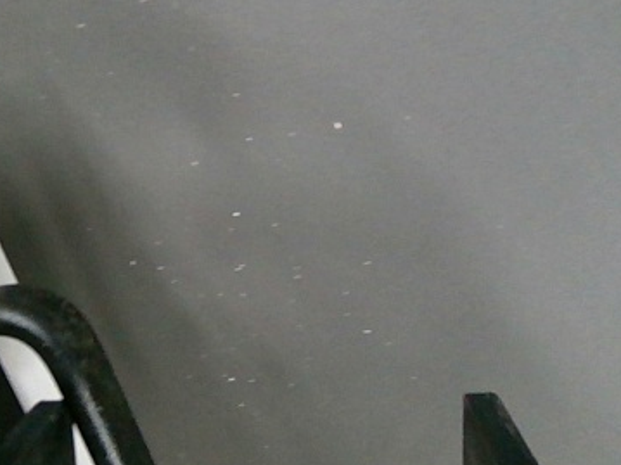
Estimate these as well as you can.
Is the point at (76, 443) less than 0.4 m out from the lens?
Yes.
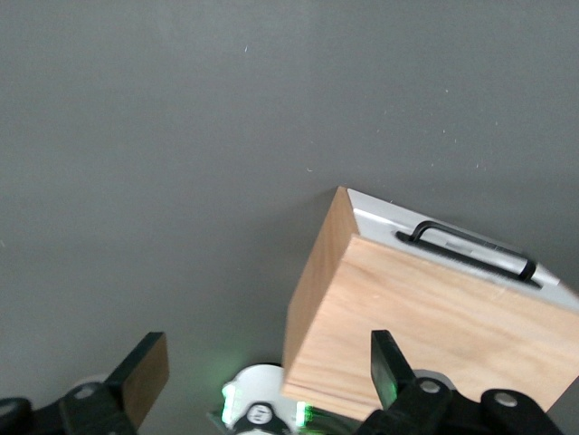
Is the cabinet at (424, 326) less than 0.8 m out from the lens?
Yes.
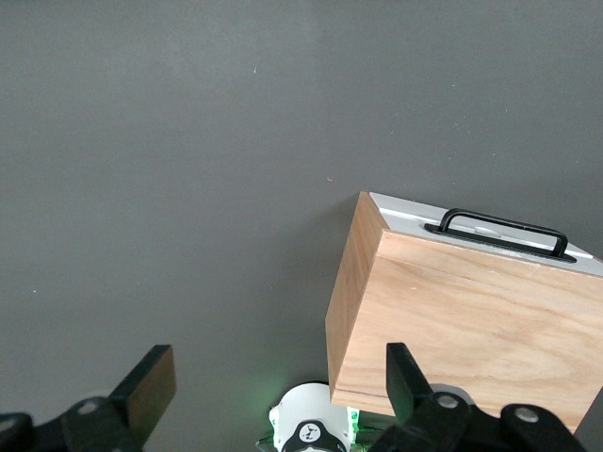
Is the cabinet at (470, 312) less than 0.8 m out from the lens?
Yes.
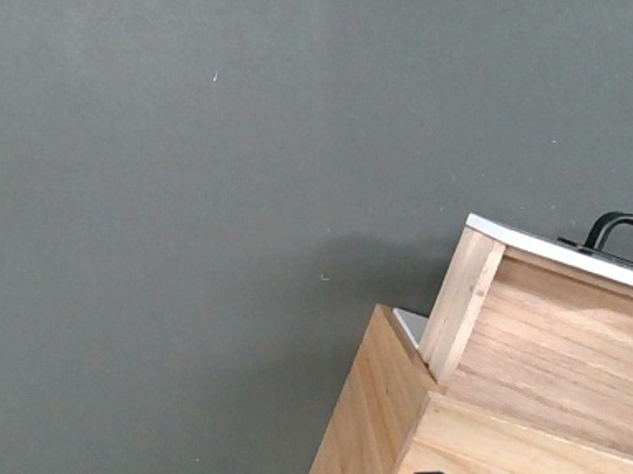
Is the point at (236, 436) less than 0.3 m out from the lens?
No.
